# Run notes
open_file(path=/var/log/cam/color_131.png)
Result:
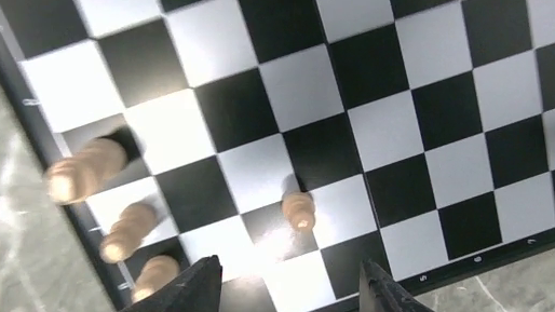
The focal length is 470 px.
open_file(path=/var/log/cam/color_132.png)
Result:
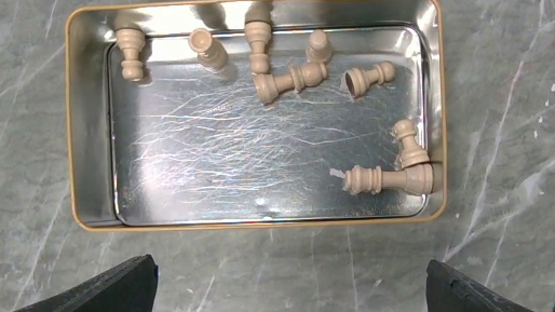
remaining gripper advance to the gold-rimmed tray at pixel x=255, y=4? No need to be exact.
6 inches or so.
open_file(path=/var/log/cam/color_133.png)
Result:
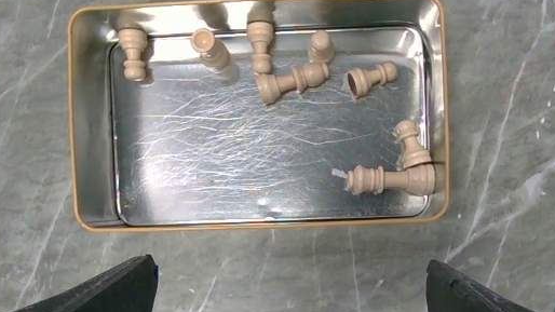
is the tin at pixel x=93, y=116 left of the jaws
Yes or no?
Yes.
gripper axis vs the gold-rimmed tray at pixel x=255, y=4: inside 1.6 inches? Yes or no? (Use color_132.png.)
Yes.
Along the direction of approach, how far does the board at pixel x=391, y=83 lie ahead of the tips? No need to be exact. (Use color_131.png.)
About 4 inches, forward only.
